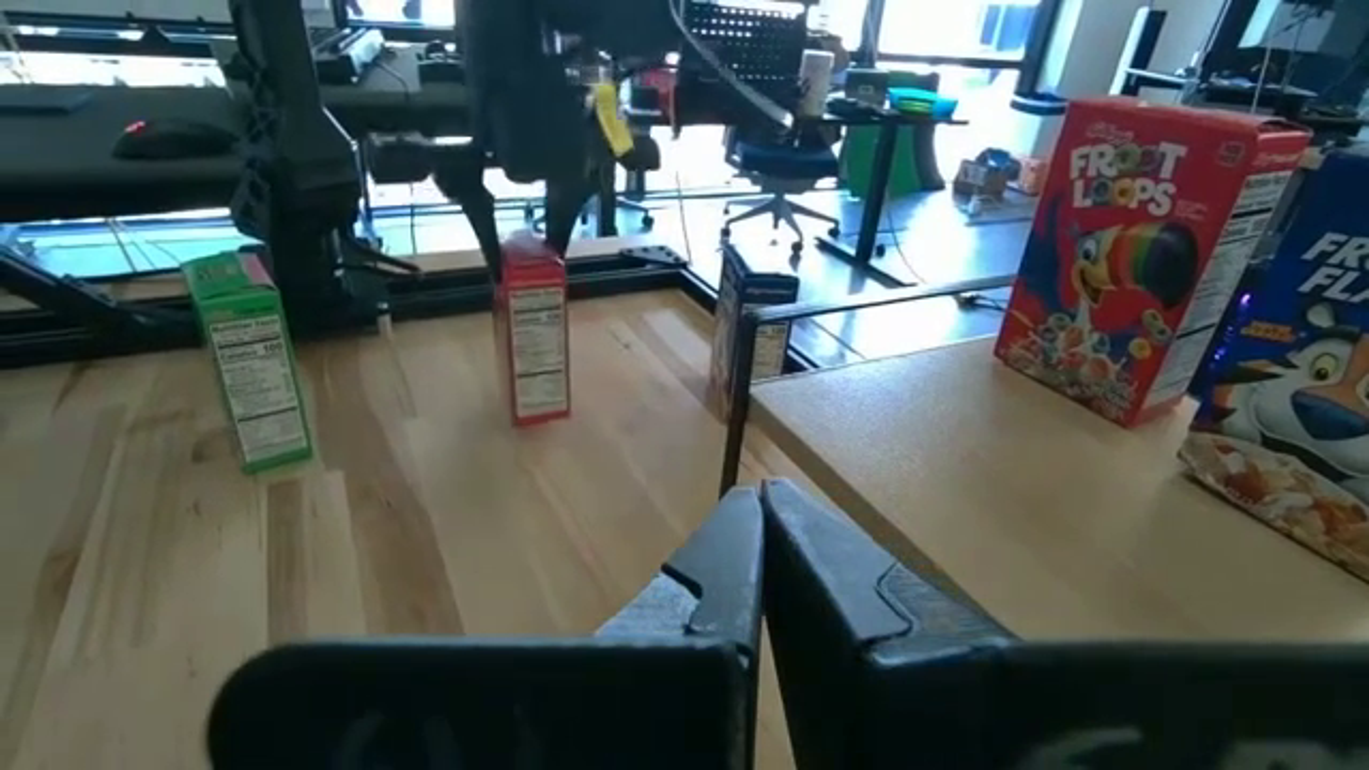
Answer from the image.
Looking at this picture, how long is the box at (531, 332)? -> close to 13.8 cm
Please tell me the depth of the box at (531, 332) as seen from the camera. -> It's 48.9 cm away.
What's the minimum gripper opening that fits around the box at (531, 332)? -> It measures about 4.6 cm.
